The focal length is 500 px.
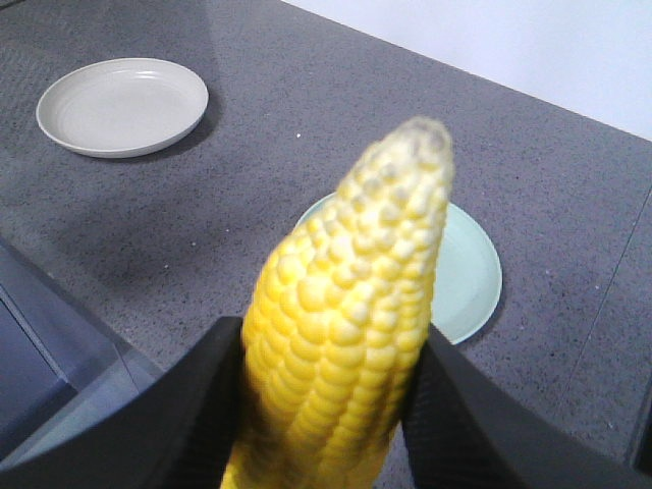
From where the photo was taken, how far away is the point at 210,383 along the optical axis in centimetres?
8.7

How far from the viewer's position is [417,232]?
9.0 centimetres

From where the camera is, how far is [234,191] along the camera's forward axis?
1.832ft

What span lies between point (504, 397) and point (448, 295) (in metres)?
0.389

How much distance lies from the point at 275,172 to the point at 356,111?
15.7 centimetres

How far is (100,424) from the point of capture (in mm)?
75

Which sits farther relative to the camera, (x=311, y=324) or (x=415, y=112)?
(x=415, y=112)

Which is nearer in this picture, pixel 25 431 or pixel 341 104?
pixel 341 104

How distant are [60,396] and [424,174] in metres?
1.332

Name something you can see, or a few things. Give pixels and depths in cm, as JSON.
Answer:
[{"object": "white plate", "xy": [123, 105], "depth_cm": 64.6}]

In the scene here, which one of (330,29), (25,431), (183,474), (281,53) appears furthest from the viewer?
(25,431)

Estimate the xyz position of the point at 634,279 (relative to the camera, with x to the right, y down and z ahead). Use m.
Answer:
(0.301, 0.053, 0.495)

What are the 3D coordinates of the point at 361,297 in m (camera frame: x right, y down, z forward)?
(0.007, 0.013, 0.092)

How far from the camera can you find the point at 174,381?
0.087 metres

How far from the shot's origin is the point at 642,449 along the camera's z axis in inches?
15.17

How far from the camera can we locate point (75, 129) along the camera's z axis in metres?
0.603

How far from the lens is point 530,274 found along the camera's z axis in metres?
0.493

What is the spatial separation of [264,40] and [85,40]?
265 mm
